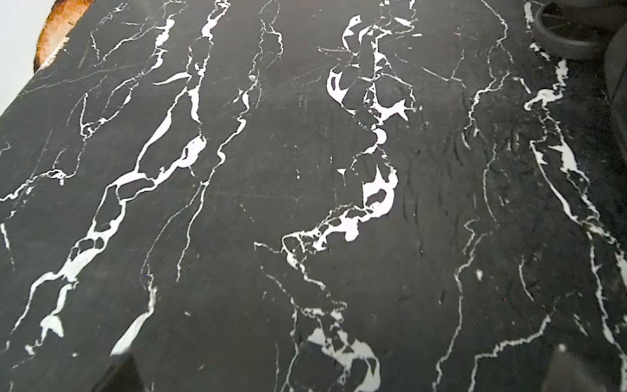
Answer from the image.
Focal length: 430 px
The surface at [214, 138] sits 9.4 inches from the camera.
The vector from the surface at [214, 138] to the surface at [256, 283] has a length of 3.4 inches.
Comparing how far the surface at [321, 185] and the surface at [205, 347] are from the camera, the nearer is the surface at [205, 347].
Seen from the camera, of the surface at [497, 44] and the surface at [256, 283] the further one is the surface at [497, 44].
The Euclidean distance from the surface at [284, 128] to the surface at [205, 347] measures 4.3 inches.
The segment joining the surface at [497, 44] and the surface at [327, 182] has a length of 5.3 inches.
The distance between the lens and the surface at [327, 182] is 8.3 inches.
